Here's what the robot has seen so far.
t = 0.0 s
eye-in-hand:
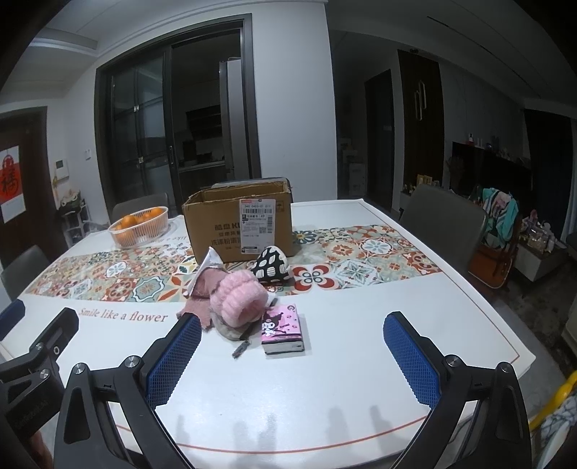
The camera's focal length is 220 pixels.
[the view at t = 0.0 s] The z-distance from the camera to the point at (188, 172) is three hundred twenty-seven centimetres.
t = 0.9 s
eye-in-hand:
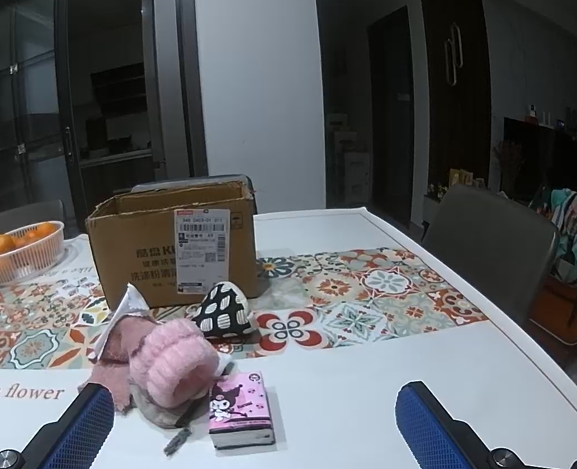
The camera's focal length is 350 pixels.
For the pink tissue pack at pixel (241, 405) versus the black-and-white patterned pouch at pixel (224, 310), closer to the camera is the pink tissue pack.
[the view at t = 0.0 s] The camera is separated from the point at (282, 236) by forty-eight centimetres.
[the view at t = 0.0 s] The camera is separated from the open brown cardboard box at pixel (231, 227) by forty-six centimetres.
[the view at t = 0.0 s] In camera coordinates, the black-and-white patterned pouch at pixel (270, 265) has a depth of forty centimetres.
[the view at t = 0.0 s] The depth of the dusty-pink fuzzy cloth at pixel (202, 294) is thirty-six centimetres.
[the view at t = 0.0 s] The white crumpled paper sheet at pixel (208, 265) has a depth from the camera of thirty-six centimetres.
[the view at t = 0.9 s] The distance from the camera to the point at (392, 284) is fifty-four centimetres.
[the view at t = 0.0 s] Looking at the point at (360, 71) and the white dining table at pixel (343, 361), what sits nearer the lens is the white dining table at pixel (343, 361).
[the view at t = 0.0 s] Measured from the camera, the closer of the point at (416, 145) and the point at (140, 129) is the point at (140, 129).
